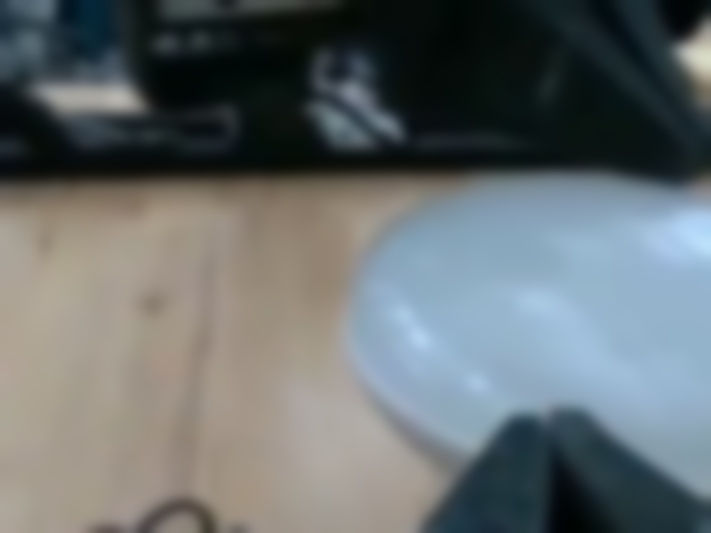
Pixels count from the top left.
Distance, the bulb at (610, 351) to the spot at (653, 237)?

0.034 m.

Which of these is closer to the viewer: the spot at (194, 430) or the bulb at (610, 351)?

The bulb at (610, 351).

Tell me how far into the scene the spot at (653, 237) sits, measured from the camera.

0.157 m.

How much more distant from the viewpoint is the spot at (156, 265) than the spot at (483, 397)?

0.342 m.

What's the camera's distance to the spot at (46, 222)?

0.509 m.

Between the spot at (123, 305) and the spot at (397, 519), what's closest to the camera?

The spot at (397, 519).

